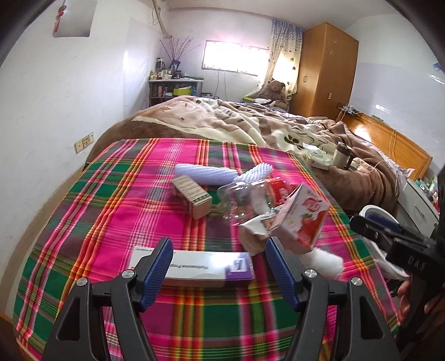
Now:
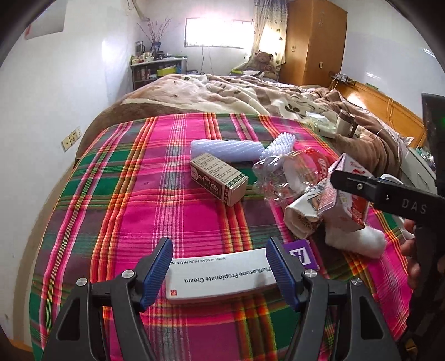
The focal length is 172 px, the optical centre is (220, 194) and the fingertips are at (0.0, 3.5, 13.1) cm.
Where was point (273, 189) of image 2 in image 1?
[228, 209]
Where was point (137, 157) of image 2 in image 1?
[135, 172]
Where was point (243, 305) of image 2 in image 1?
[184, 293]
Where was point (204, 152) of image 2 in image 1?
[184, 174]
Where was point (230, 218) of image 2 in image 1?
[193, 228]
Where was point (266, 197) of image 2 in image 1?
[224, 215]
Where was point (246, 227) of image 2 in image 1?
[204, 236]
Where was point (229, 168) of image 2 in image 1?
[199, 188]
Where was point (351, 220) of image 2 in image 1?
[297, 241]
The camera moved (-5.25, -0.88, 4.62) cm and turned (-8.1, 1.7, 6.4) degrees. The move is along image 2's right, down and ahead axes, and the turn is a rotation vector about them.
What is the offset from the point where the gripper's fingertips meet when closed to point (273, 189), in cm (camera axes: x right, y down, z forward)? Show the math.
In image 1: (228, 209)
Lens distortion: small
Corrected for the turn = (228, 209) rotated by (8.1, -1.7, -6.4) degrees = (223, 184)
Parallax in x = 223 - 273 = -50 px
Pixels from centre = 223 - 220 = 3 px
Depth = (focal length * move right - pixels from centre * move ahead) / parallax = (172 * (-5.25) - 3 * 4.62) / (-50) = (-903 - 13.86) / (-50) = -916.86 / (-50) = 18.3 cm
Right of the camera ~ 5.8 cm
Down from the camera ~ -0.6 cm
From the fingertips = (right, down, depth) - fingertips = (5.8, -0.6, 18.3) - (0.0, 3.5, 13.1) = (5.8, -4.1, 5.2) cm
Between the fingers? no
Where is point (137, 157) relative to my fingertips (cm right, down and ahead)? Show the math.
In image 1: (135, 172)
Lens distortion: too large to triangulate
Depth ~ 25.8 cm
Right of the camera ~ -13.9 cm
Down from the camera ~ -6.2 cm
From the fingertips = (right, down, depth) - fingertips = (-13.9, -6.2, 25.8) - (0.0, 3.5, 13.1) = (-13.9, -9.7, 12.7) cm
Between the fingers? no
